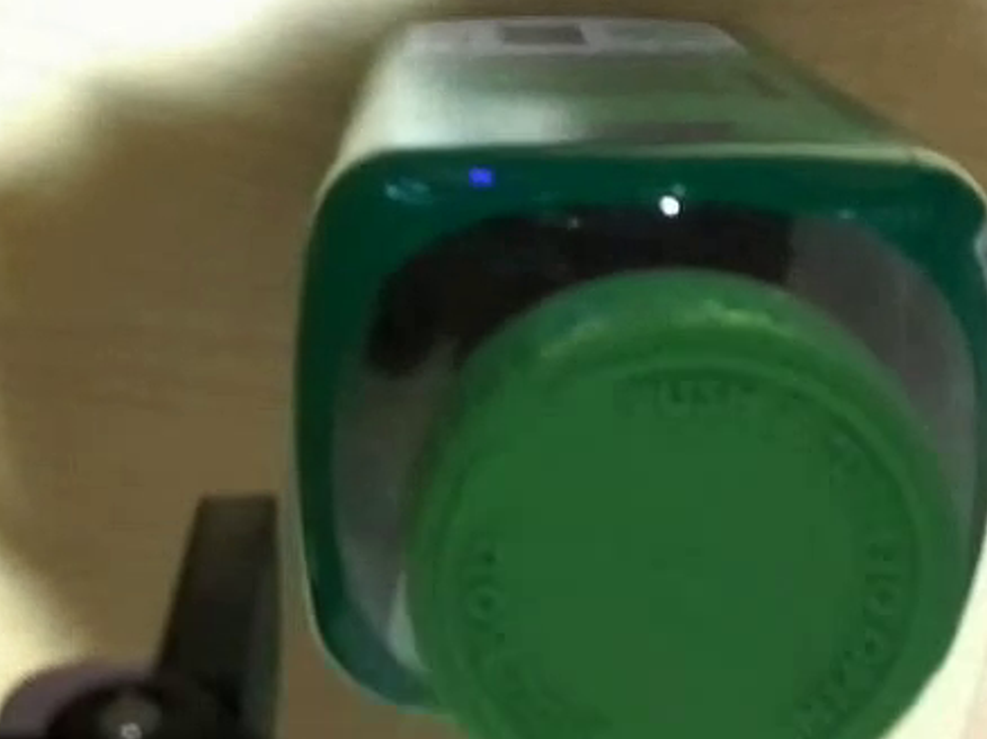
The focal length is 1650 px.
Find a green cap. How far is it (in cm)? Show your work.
Position in the image: (690, 566)
Opposite edges: (408, 545), (963, 545)
Apparent size = 963 − 408 = 555 px
Real size ≈ 5.6 cm
Distance from the camera = focal length × real size ÷ apparent size = 1650 × 5.6 ÷ 555 = 16.6 cm
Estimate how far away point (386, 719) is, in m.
0.370
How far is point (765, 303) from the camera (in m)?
0.163
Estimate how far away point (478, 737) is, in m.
0.172
